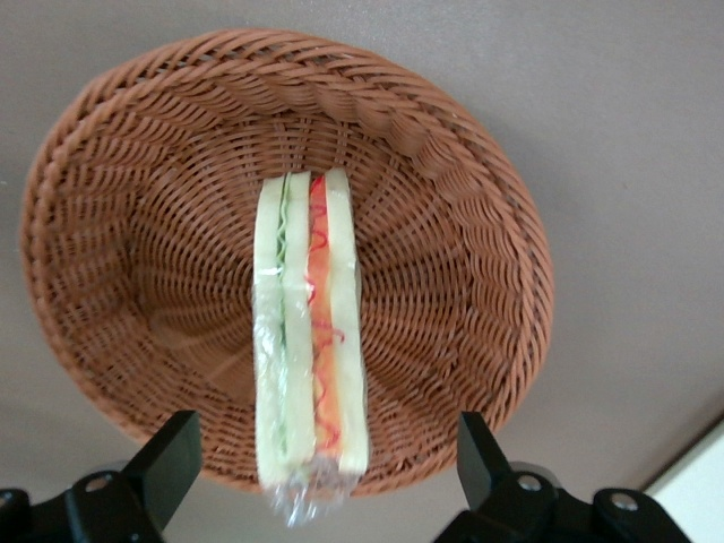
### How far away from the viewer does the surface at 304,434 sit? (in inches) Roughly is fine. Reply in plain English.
It's 8 inches away.

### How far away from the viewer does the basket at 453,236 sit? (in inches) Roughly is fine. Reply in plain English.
It's 10 inches away.

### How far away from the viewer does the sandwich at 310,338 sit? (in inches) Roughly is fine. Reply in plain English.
It's 8 inches away.

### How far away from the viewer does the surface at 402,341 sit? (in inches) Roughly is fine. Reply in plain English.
It's 12 inches away.

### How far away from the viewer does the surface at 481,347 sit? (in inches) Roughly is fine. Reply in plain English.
It's 11 inches away.

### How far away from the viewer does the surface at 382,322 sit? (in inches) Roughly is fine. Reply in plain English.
It's 11 inches away.

